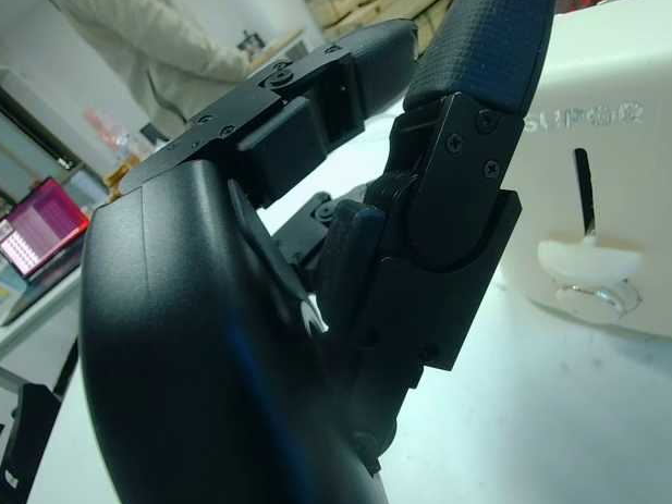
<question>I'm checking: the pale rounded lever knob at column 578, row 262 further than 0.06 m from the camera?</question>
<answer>Yes.</answer>
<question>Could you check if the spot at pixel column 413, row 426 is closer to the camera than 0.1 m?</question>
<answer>No.</answer>
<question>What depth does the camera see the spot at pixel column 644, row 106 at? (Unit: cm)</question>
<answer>8.8 cm.</answer>
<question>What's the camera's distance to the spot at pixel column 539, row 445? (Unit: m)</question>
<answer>0.159 m.</answer>
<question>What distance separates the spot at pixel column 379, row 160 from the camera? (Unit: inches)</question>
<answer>16.9 in.</answer>
